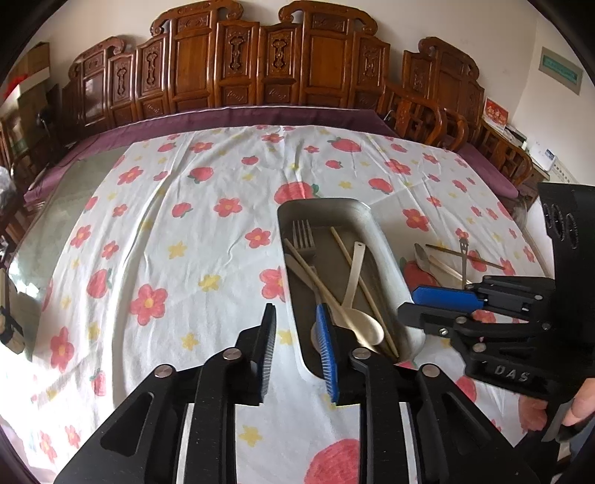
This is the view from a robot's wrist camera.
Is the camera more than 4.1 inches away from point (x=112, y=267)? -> yes
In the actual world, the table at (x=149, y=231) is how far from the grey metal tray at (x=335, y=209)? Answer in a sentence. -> The segment joining the table at (x=149, y=231) and the grey metal tray at (x=335, y=209) has a length of 11.1 inches.
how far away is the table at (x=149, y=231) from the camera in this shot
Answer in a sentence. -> The table at (x=149, y=231) has a depth from the camera of 11.9 inches.
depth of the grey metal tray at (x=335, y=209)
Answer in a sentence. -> The estimated depth of the grey metal tray at (x=335, y=209) from the camera is 11.9 inches.
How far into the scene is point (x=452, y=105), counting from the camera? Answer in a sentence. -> Measured from the camera, point (x=452, y=105) is 39.2 inches away.
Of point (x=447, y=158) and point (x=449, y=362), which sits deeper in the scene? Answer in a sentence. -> When point (x=447, y=158) and point (x=449, y=362) are compared by camera distance, the farther is point (x=447, y=158).
